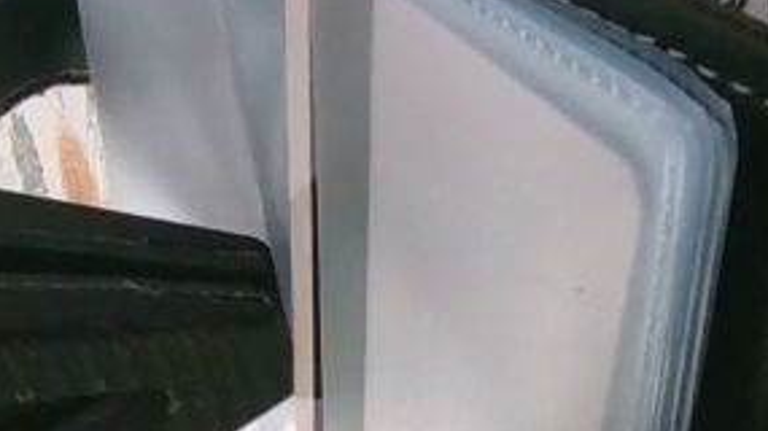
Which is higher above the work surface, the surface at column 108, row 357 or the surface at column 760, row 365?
the surface at column 108, row 357
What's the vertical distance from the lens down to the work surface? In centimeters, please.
5.3 cm
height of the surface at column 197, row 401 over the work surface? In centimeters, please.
2.1 cm
